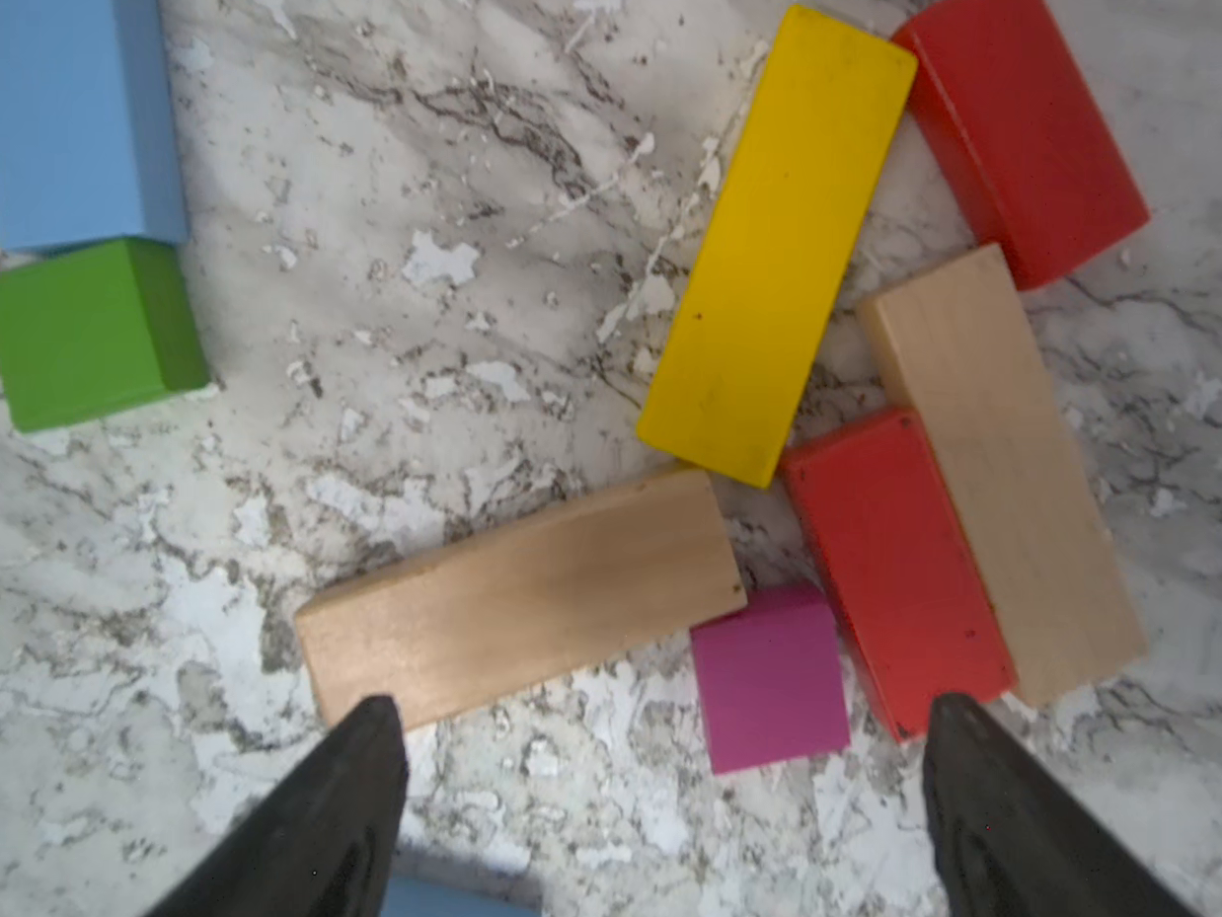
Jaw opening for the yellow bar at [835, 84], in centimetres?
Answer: I'd estimate 2.9 cm.
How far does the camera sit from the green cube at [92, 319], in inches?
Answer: Its depth is about 5.2 in.
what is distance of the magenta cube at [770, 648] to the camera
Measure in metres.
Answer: Looks like 0.139 m.
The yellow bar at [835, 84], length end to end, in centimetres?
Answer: 9.0 cm, roughly.
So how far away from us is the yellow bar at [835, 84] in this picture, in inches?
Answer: It's about 5.4 in away.
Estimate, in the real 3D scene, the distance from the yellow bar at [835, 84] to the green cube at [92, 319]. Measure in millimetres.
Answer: Roughly 156 mm in a straight line.
